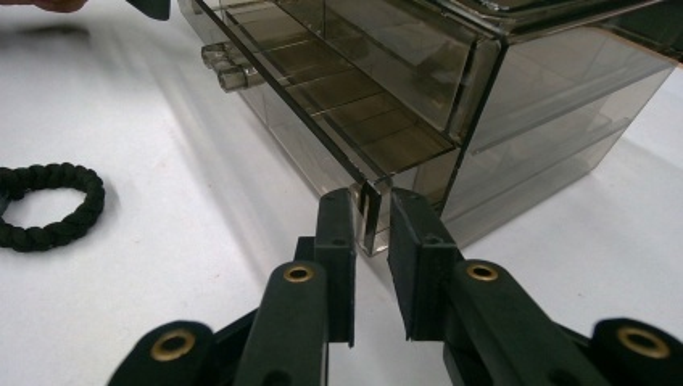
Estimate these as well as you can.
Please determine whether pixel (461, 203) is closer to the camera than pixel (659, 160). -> yes
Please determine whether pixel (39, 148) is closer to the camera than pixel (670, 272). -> no
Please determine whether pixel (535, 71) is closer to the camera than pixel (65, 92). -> yes
